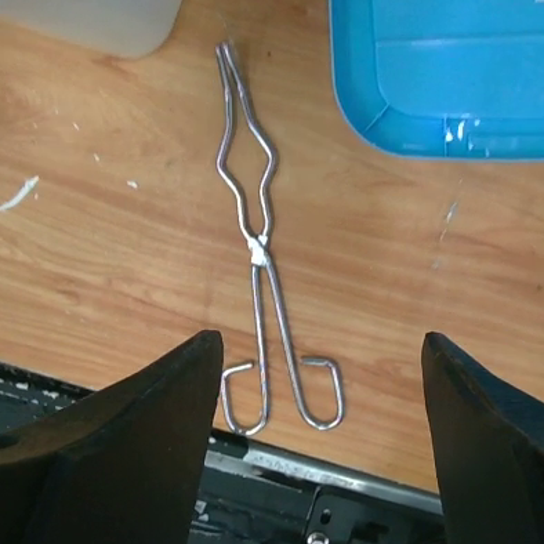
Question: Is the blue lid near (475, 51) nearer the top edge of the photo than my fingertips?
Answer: yes

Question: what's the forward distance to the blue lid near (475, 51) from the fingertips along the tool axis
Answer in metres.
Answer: 0.202 metres

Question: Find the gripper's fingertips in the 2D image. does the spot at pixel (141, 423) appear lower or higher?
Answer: lower

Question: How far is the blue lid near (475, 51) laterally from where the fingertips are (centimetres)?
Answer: right: 7.9 centimetres

